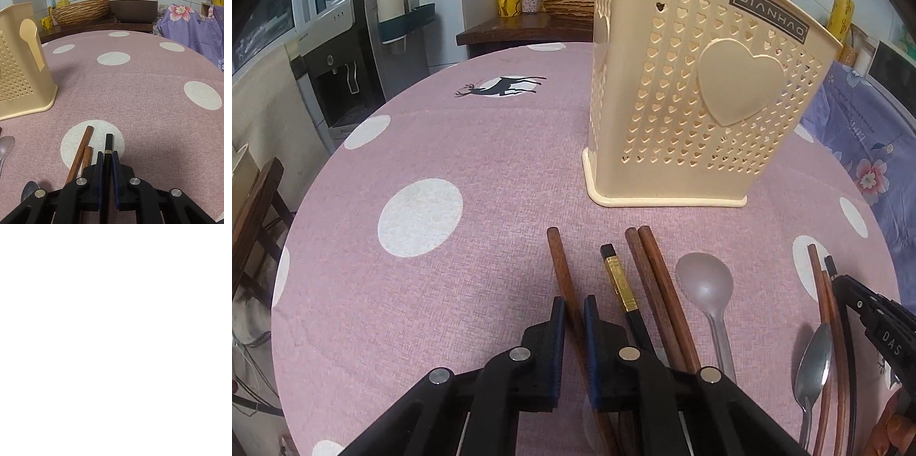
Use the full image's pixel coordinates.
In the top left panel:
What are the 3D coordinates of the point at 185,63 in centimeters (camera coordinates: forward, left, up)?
(24.5, -15.9, 10.5)

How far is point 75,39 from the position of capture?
0.42 meters

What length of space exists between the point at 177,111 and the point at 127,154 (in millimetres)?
89

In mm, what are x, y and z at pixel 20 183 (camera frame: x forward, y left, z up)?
(111, 105, -80)

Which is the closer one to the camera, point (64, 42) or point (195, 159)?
point (195, 159)

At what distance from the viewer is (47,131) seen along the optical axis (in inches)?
6.26

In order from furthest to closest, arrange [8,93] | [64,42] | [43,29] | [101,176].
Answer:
[43,29] > [64,42] > [8,93] > [101,176]

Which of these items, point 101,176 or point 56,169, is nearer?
point 101,176

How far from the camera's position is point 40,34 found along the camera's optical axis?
721 mm

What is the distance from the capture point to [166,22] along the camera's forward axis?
0.51 m

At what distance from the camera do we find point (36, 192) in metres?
0.06

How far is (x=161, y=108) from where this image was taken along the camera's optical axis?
0.17m

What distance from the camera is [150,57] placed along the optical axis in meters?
0.27

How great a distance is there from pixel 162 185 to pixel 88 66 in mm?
239

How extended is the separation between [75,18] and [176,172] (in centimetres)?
77.9

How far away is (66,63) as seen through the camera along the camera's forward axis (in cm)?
28.4

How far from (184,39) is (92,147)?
632mm
